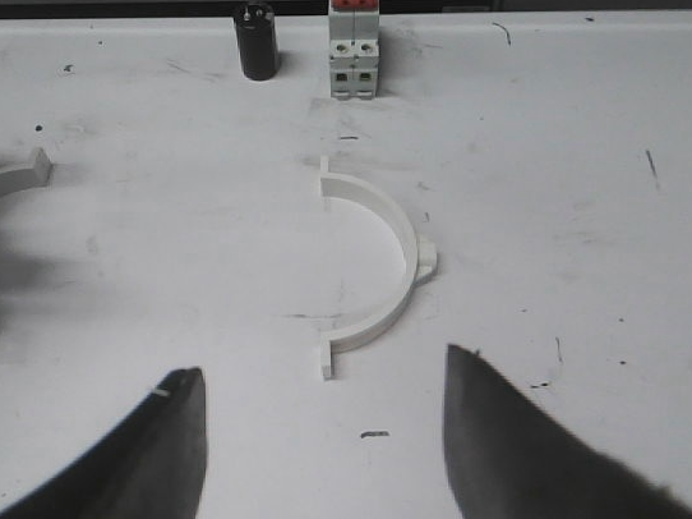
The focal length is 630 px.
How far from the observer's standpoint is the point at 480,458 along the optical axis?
0.098 meters

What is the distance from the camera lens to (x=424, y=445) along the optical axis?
0.350 metres

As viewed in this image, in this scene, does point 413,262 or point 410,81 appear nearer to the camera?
point 413,262

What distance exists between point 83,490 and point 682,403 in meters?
0.364

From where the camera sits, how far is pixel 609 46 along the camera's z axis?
0.505 m

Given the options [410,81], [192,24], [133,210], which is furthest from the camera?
[192,24]

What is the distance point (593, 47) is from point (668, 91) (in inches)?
2.60

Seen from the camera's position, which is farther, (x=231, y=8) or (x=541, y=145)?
(x=231, y=8)

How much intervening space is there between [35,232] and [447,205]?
280 mm

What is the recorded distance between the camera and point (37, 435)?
35.1 cm

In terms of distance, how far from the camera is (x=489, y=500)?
9.5cm

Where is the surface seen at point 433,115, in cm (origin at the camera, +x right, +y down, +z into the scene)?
(6.5, -10.7, 47.0)

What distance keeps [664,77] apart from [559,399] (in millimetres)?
277

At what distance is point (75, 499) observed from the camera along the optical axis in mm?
73

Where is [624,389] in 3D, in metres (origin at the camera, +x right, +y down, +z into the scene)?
(0.156, 0.072, 0.366)

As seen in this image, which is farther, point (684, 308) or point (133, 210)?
point (133, 210)

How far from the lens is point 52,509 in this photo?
0.233 ft

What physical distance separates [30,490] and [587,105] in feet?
1.453

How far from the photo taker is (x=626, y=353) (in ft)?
1.235

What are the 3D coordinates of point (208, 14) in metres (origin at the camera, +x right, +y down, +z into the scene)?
(-0.119, -0.213, 0.538)

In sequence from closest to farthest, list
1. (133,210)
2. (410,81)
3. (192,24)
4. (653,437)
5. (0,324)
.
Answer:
1. (653,437)
2. (0,324)
3. (133,210)
4. (410,81)
5. (192,24)

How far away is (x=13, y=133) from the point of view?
464 millimetres

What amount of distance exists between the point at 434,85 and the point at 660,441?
0.286 m
